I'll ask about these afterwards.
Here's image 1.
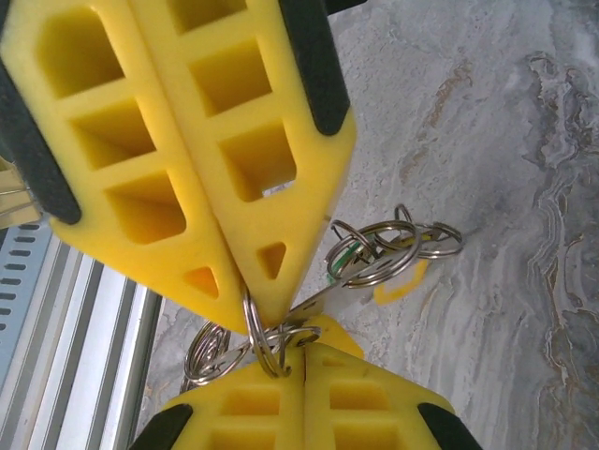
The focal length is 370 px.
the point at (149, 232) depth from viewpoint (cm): 6.3
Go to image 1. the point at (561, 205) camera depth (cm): 24.8
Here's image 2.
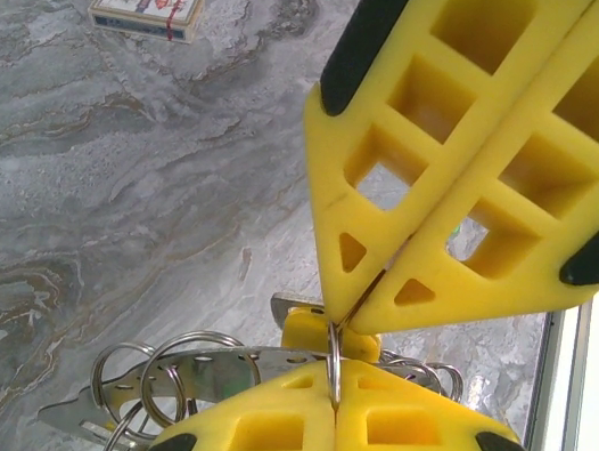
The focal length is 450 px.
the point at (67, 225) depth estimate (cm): 29.5
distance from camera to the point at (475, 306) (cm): 6.8
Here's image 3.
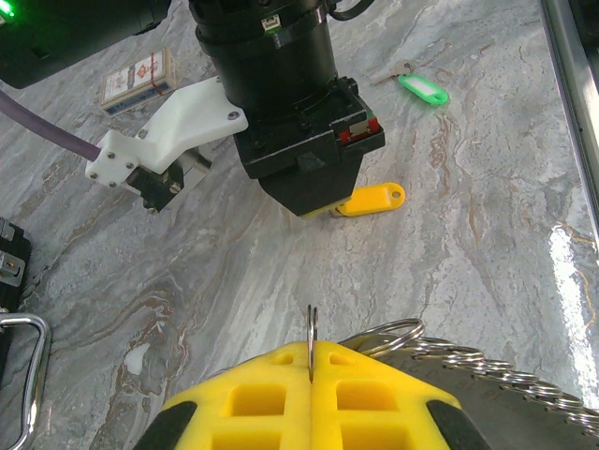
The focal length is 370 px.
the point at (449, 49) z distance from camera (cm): 31.7
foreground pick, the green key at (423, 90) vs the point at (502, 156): point at (502, 156)
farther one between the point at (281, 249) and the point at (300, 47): point at (281, 249)
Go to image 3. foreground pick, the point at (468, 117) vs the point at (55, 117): point at (468, 117)
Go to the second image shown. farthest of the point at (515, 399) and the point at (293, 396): point at (515, 399)
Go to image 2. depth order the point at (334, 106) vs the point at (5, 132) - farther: point at (5, 132)
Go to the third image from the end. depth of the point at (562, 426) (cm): 20.5
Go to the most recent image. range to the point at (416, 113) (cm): 29.3
